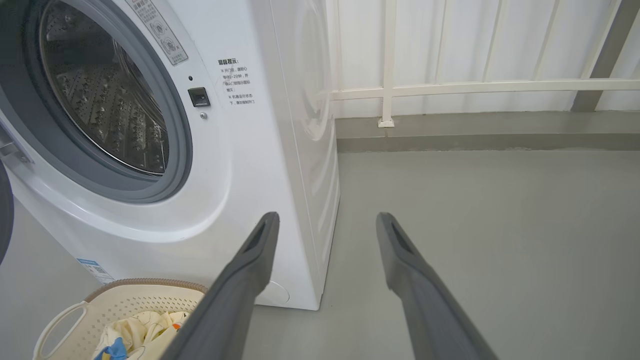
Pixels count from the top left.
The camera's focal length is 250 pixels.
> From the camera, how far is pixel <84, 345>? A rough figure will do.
0.42 metres
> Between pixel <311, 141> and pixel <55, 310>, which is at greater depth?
pixel <55, 310>
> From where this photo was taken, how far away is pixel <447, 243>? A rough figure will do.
0.62 metres
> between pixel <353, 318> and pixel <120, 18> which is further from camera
pixel <353, 318>
